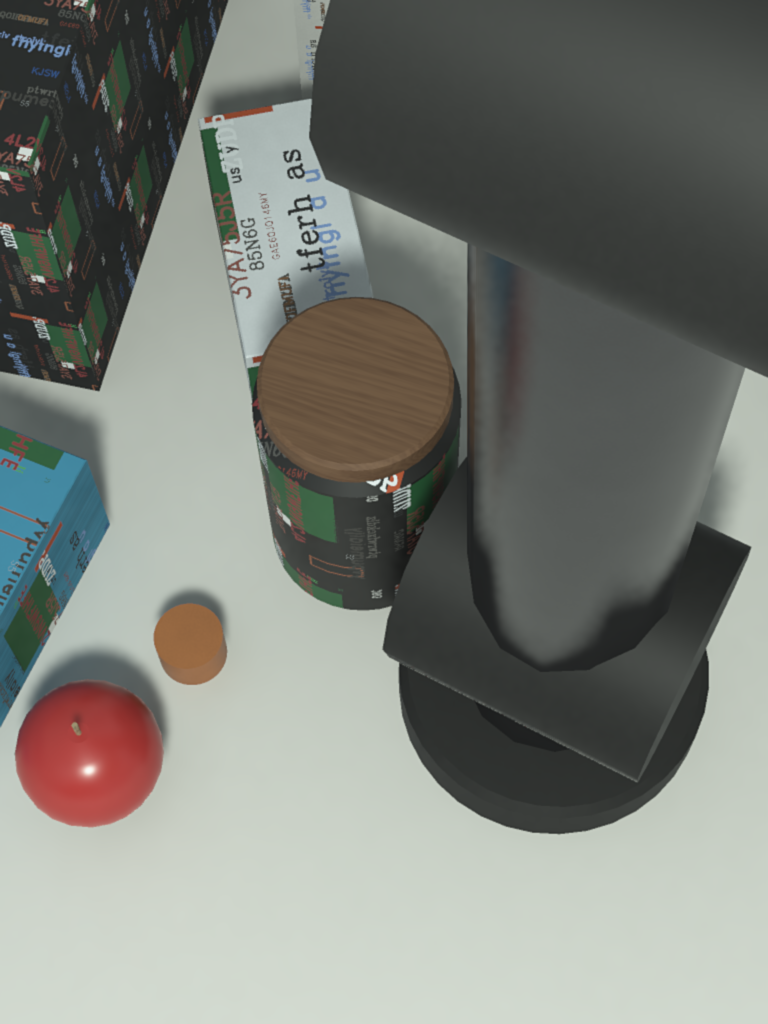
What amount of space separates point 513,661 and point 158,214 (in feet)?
1.21

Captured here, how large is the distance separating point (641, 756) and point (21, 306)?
0.36 m

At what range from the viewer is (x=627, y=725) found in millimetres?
716

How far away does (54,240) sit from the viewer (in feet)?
2.66

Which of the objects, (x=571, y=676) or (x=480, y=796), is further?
(x=480, y=796)

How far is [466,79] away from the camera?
1.238 ft

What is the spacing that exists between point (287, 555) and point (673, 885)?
0.748 ft

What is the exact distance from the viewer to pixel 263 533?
899 mm

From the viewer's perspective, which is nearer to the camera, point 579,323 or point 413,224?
point 579,323

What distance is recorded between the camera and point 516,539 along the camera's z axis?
0.61m

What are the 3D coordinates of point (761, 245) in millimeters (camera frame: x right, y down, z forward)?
(74, -52, 367)

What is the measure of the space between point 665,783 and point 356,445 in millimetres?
219

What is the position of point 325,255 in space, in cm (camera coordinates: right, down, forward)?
(-2.8, -12.1, 88.0)

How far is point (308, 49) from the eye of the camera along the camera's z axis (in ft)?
3.12

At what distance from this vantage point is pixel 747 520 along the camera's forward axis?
0.90 metres

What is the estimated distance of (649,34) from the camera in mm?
362

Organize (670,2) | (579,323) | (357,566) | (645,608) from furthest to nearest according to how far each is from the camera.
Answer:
(357,566) → (645,608) → (579,323) → (670,2)

